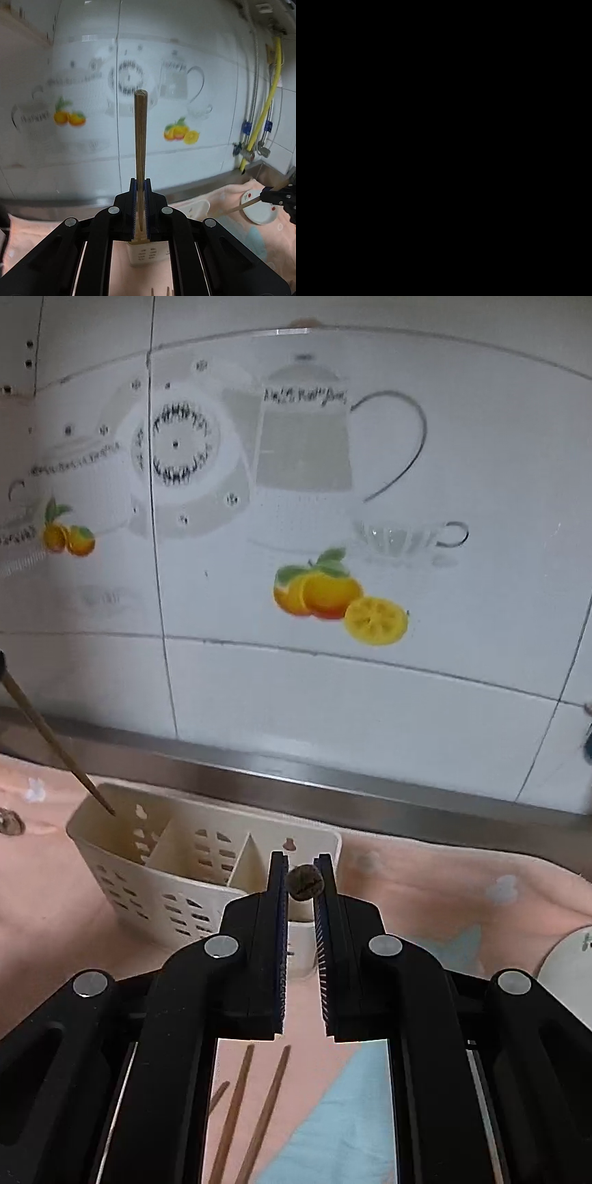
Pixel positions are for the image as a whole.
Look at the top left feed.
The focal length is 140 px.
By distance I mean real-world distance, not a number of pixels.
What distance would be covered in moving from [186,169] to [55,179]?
1.102 feet

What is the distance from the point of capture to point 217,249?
0.146 ft

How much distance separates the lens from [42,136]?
223 mm

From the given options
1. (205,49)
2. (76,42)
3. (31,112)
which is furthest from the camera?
(205,49)

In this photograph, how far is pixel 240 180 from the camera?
0.47 meters

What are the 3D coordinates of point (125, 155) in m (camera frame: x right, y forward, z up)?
(-0.048, 0.298, -0.015)

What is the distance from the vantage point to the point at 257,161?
50.3cm

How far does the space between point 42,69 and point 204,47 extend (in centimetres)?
34.6

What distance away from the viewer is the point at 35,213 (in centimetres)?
25.5

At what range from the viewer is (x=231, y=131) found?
0.37 m

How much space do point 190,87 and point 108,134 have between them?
20.2 centimetres

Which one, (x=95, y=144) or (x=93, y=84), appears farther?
(x=95, y=144)

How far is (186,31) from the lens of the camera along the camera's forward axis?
220mm

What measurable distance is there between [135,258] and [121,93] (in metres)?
0.33

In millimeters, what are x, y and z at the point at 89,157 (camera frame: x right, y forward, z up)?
(-122, 275, -20)

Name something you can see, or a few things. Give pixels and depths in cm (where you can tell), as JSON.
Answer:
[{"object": "caddy", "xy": [151, 250], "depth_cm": 21.4}, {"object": "wooden chopstick", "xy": [140, 137]}]

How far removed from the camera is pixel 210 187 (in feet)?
1.35

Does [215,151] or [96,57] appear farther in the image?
[215,151]
